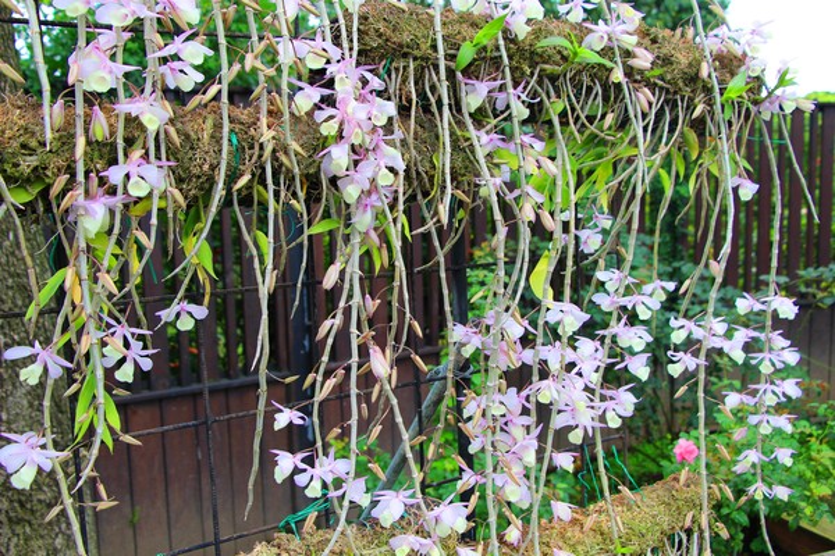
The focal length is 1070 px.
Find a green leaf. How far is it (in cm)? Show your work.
Position in the image: (84, 406)
Opposite edges: (78, 439), (91, 373)
Size in pixels = sqrt((91 - 78)^2 + (439 - 373)^2) = 67 px
Actual size: about 6.5 cm
Distance = focal length * actual size / size in pixels = 1070 * 6.5 / 67 = 103.8 cm
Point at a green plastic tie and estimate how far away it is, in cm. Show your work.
Position in the image: (237, 156)
Opposite edges: (233, 131), (234, 181)
Size in pixels = sqrt((234 - 233)^2 + (181 - 131)^2) = 50 px
Actual size: about 4.9 cm
Distance = focal length * actual size / size in pixels = 1070 * 4.9 / 50 = 104.9 cm
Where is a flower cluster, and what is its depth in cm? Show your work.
Position in the image: (764, 395)
Opposite edges: (761, 498), (767, 296)
Size in pixels = sqrt((767 - 761)^2 + (498 - 296)^2) = 202 px
Actual size: about 24.2 cm
Distance = focal length * actual size / size in pixels = 1070 * 24.2 / 202 = 128.2 cm
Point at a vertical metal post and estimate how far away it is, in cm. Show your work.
Position in the image: (461, 317)
Opposite edges: (452, 203), (469, 540)
Size in pixels = sqrt((469 - 452)^2 + (540 - 203)^2) = 337 px
Actual size: about 42.9 cm
Distance = focal length * actual size / size in pixels = 1070 * 42.9 / 337 = 136.2 cm
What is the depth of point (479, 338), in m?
1.144
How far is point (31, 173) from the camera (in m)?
0.970
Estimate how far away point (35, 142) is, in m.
0.970
